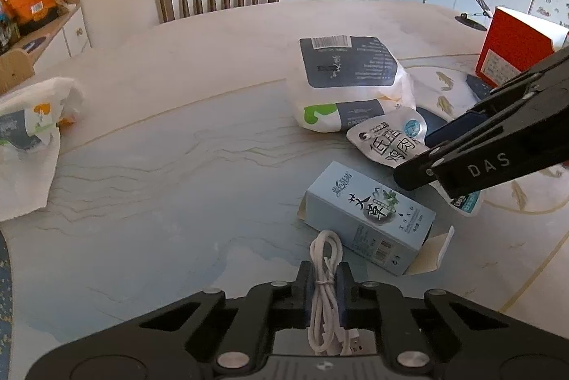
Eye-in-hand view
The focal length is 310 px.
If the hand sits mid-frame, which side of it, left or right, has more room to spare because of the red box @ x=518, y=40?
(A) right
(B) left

(B) left

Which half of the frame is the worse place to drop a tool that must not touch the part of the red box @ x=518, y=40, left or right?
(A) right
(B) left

(A) right

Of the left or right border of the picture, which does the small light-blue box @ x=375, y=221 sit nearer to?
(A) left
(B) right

(B) right

